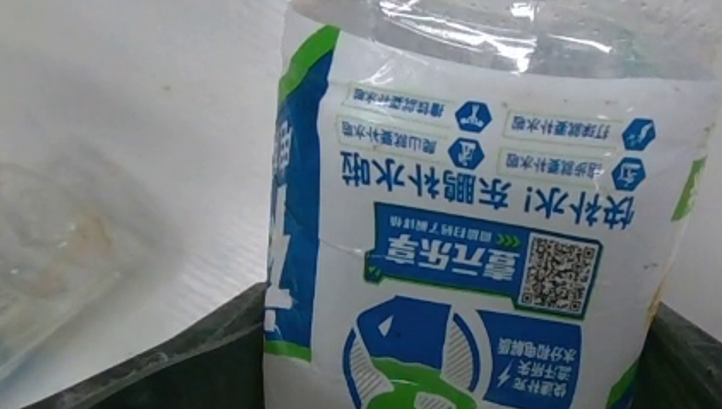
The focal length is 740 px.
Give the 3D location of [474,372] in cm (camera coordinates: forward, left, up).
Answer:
(10.1, -1.6, -2.3)

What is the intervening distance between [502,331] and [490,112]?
30mm

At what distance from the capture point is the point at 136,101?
32.4 centimetres

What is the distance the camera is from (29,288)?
11.20 inches

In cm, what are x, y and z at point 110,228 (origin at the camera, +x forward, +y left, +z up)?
(32.8, 10.4, -1.0)

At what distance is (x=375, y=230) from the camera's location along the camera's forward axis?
0.319 feet

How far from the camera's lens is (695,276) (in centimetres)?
26.8

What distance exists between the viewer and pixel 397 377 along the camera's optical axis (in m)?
0.10

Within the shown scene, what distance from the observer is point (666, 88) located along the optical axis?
0.09 m

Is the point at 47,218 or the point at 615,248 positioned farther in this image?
the point at 47,218

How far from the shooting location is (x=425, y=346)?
0.331ft

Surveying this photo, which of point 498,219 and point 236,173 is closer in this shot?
point 498,219

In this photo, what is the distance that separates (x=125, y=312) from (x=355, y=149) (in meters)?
0.26

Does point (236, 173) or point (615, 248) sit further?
point (236, 173)

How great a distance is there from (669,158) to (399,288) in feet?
0.13

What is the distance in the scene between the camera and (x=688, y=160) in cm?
9.1

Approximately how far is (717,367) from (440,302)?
38mm
